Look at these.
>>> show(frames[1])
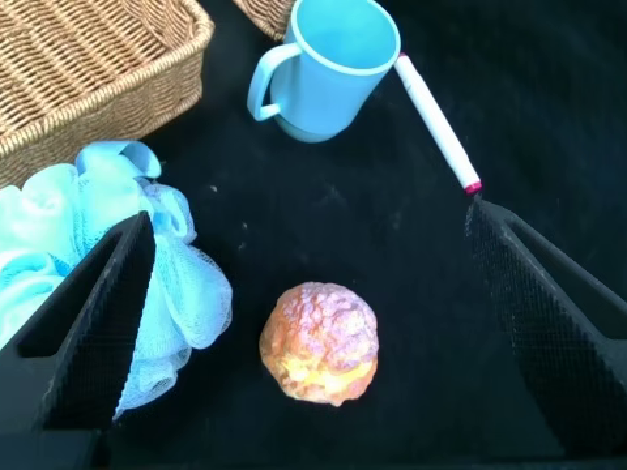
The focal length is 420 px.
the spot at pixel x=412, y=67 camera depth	40.5 centimeters.
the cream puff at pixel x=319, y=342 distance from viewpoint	24.5 centimeters.
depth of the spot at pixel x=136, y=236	10.4 centimeters.
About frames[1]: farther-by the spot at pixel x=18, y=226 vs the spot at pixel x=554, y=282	7.6 centimeters.
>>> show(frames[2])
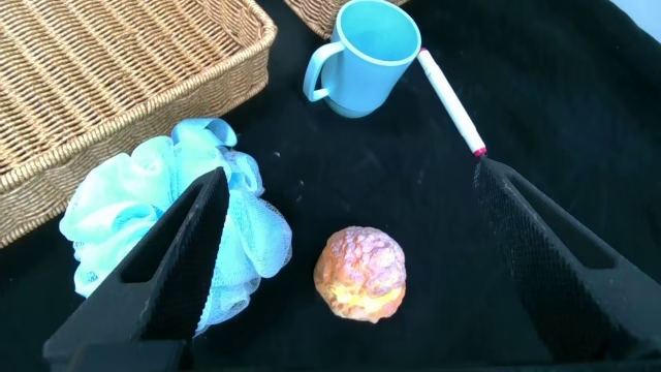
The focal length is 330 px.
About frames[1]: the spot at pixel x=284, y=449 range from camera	26.4 centimeters.
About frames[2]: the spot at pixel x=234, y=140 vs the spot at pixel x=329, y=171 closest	The spot at pixel x=234, y=140.
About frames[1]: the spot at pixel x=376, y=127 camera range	38.7 centimeters.
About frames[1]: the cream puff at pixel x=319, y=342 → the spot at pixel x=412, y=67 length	28.6 centimeters.
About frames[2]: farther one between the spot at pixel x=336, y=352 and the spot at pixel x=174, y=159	The spot at pixel x=336, y=352.
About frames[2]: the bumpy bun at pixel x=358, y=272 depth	24.8 centimeters.
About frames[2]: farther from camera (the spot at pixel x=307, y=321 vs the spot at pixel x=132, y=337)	The spot at pixel x=307, y=321.
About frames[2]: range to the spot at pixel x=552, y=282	8.2 centimeters.
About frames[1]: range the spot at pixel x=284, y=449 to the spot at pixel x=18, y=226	20.0 centimeters.
